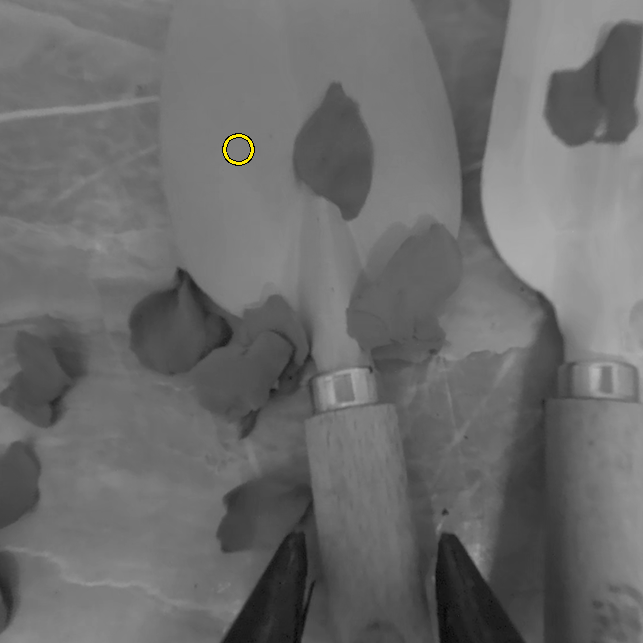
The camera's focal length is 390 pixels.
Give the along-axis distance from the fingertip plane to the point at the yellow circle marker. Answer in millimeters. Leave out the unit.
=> 42
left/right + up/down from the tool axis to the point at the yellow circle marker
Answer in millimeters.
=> left: 32, up: 85
